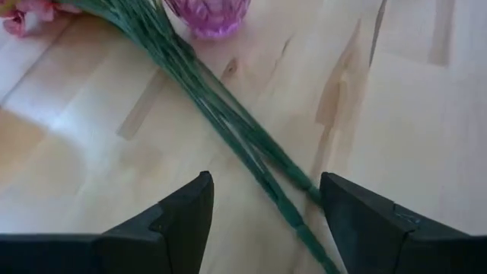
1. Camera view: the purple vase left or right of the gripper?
Left.
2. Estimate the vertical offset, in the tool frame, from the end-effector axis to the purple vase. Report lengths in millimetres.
Up by 75 mm.
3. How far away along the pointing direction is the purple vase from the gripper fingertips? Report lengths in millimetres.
Approximately 79 mm.
